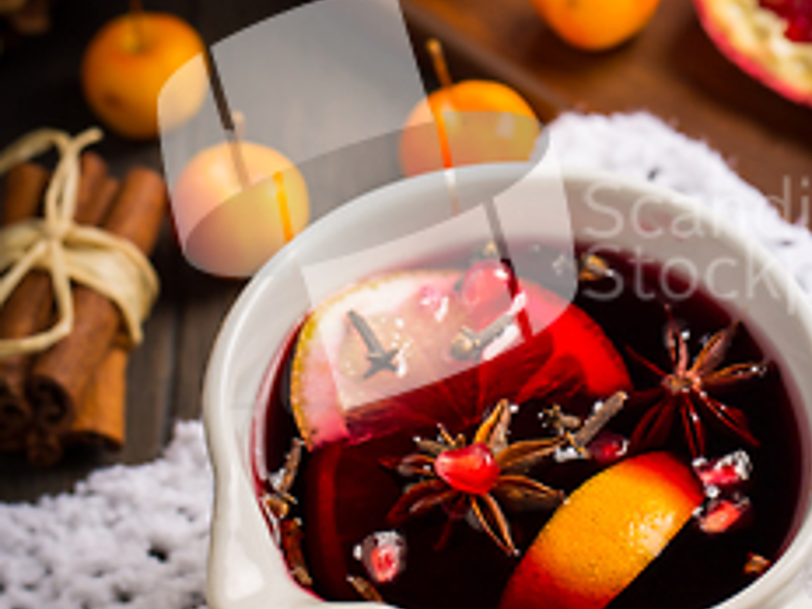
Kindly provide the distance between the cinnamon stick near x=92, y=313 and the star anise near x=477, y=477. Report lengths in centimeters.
roughly 13.7 centimeters
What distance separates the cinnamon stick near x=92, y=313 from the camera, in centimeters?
roughly 54.9 centimeters
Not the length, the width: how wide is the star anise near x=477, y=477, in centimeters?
roughly 3.0 centimeters
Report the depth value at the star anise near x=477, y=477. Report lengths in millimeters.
roughly 445 millimeters
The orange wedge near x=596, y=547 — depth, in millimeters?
roughly 434 millimeters
